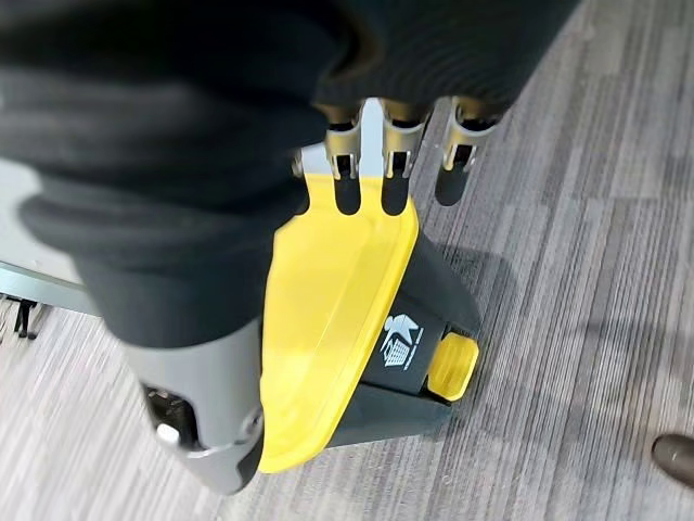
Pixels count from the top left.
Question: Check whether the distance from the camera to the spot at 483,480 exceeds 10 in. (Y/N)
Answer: Y

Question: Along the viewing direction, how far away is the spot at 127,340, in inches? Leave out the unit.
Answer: 2.7

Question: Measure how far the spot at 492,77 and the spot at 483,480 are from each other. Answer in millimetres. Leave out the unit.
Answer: 655

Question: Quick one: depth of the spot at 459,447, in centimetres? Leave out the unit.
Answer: 59.8

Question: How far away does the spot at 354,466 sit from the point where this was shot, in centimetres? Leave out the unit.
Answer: 68.9

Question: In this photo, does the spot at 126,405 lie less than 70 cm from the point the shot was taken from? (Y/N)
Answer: N

